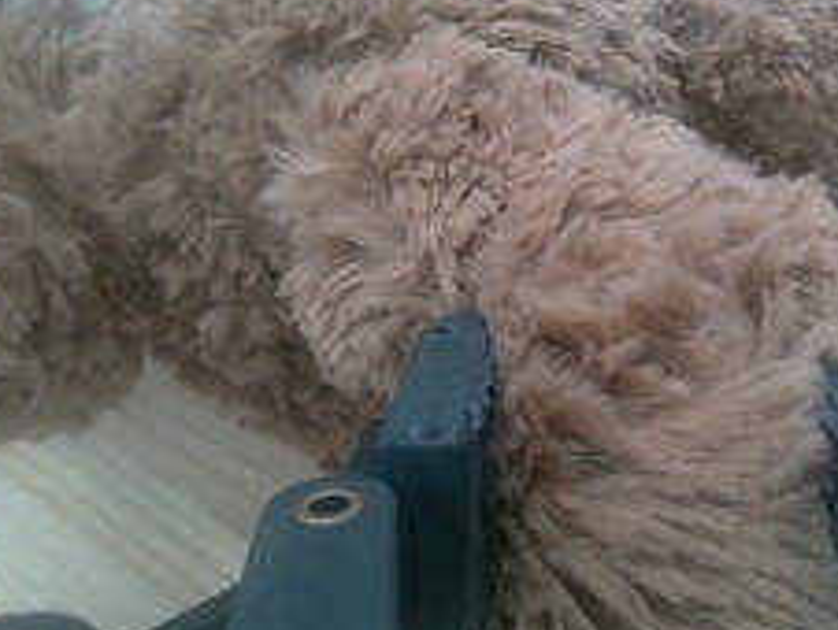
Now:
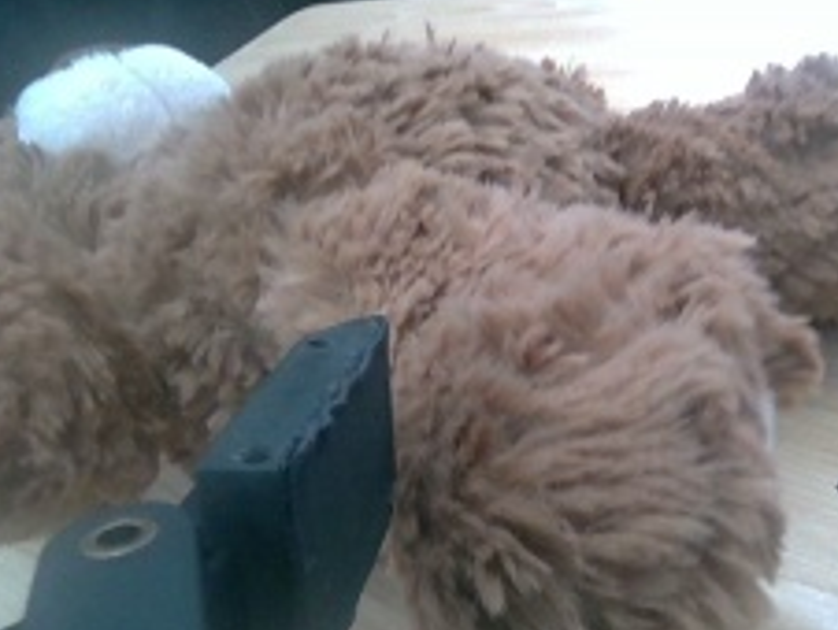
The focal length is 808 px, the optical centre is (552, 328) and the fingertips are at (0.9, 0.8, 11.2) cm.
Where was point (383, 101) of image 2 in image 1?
out of view
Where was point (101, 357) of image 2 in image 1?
[73, 244]
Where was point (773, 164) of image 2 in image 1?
out of view
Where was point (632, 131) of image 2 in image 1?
[698, 5]
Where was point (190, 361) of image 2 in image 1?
[178, 250]
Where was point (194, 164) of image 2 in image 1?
[184, 13]
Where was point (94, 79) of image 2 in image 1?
out of view
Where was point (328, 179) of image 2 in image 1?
[349, 42]
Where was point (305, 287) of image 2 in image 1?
[329, 179]
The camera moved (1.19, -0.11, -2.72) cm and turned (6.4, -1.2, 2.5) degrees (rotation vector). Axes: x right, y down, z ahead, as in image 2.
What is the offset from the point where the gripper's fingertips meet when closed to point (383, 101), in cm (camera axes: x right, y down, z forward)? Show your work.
Match in image 1: out of view, so can't triangulate
Depth by eye ≈ 18.5 cm
Right of the camera = (x - centre x) * depth / focal length = (383 - 552) * 18.5 / 808 = -3.9 cm
Down from the camera = (y - centre y) * depth / focal length = (101 - 328) * 18.5 / 808 = -5.2 cm
Offset = (right, down, depth) - fingertips = (-3.9, -5.2, 18.5) - (0.9, 0.8, 11.2) = (-4.8, -6.0, 7.3) cm
If I closed now, would that point be between the fingertips? no
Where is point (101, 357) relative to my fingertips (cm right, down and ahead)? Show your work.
Match in image 1: (73, 244)
Lens distortion: small
With the camera's turn undone = (73, 244) rotated by (-6.4, 1.2, -2.5) degrees = (96, 355)
Disparity in x = 96 - 101 = -5 px, too small to triangulate
Depth by eye ≈ 15.4 cm
Right of the camera = (x - centre x) * depth / focal length = (101 - 552) * 15.4 / 808 = -8.6 cm
Down from the camera = (y - centre y) * depth / focal length = (357 - 328) * 15.4 / 808 = 0.6 cm
Offset = (right, down, depth) - fingertips = (-8.6, 0.6, 15.4) - (0.9, 0.8, 11.2) = (-9.5, -0.2, 4.2) cm
If I closed now, would that point be between the fingertips? no
